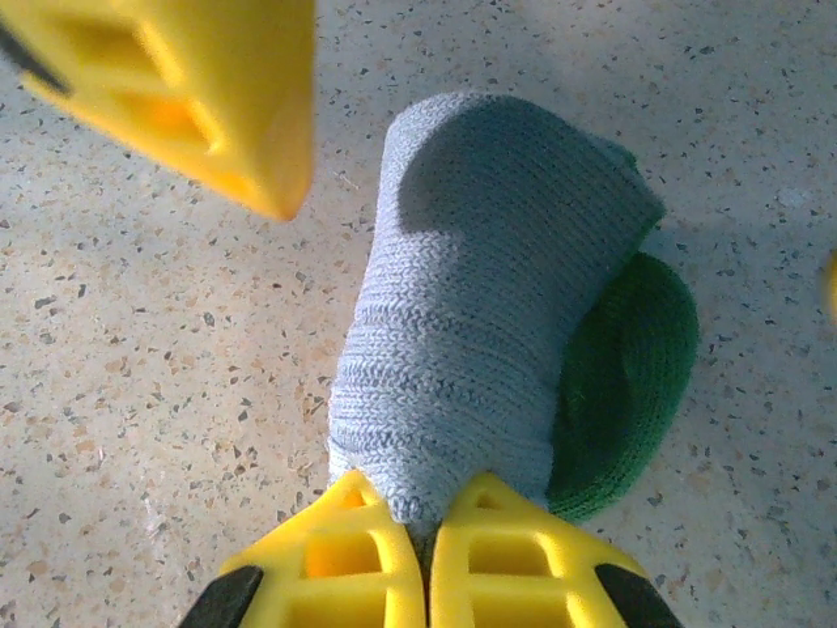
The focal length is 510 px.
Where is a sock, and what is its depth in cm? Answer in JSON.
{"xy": [513, 215], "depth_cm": 9.4}
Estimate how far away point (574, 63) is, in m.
0.177
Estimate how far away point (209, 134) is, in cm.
6.2
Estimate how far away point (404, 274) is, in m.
0.091
